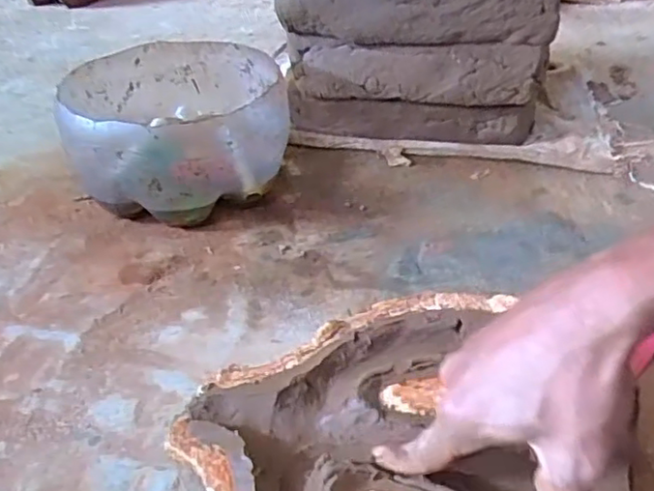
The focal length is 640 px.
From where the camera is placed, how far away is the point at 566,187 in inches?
28.36

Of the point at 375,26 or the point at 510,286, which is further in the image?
the point at 375,26

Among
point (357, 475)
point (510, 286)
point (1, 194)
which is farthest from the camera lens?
point (1, 194)

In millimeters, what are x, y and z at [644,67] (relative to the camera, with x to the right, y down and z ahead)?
(491, -276, 993)

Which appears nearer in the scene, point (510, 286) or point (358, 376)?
point (358, 376)

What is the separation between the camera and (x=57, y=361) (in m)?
0.526

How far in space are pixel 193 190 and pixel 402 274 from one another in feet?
0.715

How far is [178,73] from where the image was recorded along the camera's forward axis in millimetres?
790

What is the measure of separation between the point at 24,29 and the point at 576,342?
1290mm

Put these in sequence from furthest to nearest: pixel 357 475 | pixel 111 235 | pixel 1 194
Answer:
1. pixel 1 194
2. pixel 111 235
3. pixel 357 475

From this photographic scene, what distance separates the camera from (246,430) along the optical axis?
407mm

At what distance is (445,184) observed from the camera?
2.415 feet

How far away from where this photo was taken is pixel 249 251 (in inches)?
25.28

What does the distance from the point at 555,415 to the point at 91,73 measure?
636mm

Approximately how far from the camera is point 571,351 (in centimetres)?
29.0

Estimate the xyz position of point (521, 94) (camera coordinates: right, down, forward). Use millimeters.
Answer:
(220, -171, 726)

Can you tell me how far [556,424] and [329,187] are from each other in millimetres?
477

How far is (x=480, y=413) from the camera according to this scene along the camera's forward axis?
313 mm

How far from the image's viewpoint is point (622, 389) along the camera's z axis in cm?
28.5

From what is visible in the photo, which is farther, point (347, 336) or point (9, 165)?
point (9, 165)

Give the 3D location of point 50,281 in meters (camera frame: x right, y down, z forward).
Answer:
(-0.260, 0.034, 0.604)

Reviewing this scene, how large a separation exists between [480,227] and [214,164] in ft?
0.916

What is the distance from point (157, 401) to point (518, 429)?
290 mm
